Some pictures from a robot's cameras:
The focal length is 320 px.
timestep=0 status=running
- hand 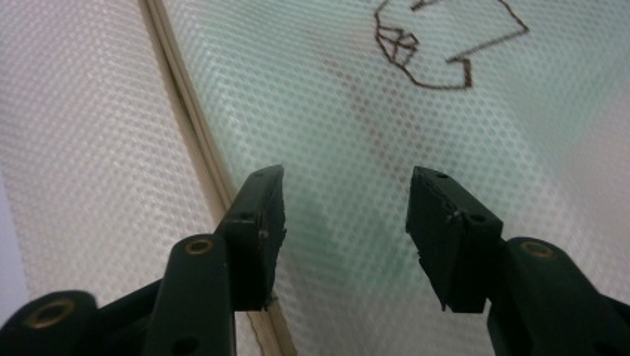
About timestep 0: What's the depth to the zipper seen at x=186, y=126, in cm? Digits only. 15.0
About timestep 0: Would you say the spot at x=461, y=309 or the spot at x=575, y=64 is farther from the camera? spot at x=575, y=64
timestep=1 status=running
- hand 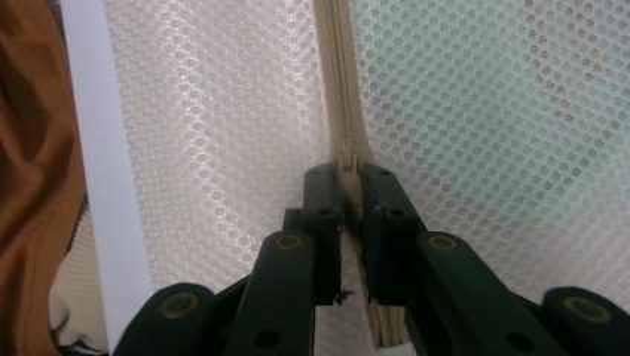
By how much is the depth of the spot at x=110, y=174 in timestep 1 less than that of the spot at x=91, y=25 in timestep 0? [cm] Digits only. 3.5
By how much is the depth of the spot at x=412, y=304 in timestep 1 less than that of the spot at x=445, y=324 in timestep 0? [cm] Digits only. 5.7
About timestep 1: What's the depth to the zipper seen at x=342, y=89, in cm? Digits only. 10.3
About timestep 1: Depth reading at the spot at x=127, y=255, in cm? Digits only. 12.5
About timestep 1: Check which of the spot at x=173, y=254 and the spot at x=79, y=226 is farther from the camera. spot at x=79, y=226
